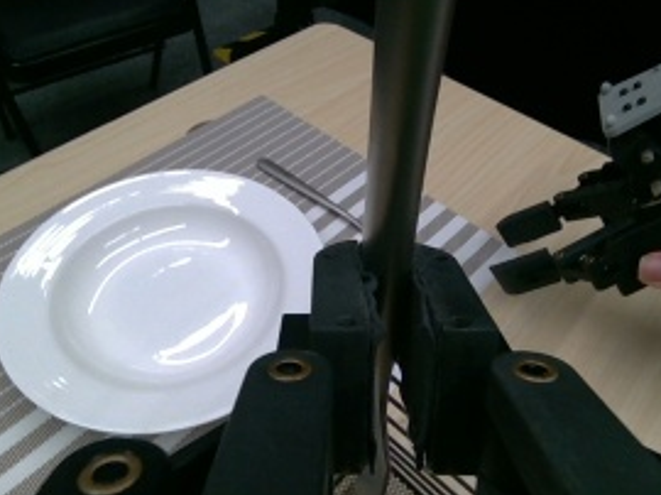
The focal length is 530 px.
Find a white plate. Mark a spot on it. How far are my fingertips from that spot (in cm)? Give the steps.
Where the fingertips would meet: pixel (383, 297), depth ≈ 11.4 cm
White plate: pixel (160, 275), depth ≈ 38.2 cm
Forward = object depth − fingertip depth = 38.2 − 11.4 = 26.8 cm
Right of the fingertips ≈ -13.7 cm
Down from the fingertips ≈ 0.2 cm
Straight-line distance = √(forward² + right² + down²) = √(26.8² + (-13.7)² + 0.2²) = 30.1 cm
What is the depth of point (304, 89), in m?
0.557
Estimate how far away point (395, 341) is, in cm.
10.2
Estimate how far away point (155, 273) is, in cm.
38.3
